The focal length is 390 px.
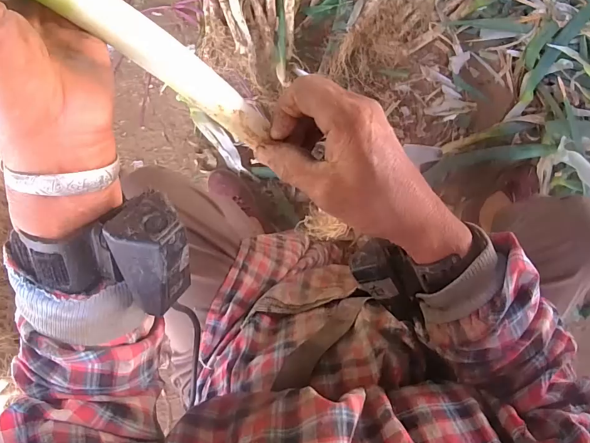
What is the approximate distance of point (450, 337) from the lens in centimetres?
25.5

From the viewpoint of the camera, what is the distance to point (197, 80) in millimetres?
211

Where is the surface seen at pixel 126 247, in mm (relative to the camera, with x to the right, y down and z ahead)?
(-71, 12, 153)

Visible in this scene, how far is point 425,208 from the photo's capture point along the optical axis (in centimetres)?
23.5

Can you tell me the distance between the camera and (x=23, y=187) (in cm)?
13.5

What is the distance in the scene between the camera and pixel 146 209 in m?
0.161

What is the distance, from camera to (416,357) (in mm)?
320

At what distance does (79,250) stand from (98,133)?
5.9 centimetres

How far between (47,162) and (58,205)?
2.4 cm

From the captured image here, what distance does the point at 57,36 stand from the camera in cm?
14.5

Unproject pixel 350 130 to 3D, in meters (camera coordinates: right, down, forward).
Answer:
(0.033, -0.053, 0.224)

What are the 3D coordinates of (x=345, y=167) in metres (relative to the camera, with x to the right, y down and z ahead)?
(0.031, -0.032, 0.231)

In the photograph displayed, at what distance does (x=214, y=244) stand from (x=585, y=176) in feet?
2.600

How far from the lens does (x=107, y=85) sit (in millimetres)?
152

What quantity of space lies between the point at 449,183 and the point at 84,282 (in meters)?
0.801

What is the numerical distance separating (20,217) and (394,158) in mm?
213

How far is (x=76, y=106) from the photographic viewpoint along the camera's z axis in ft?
0.460
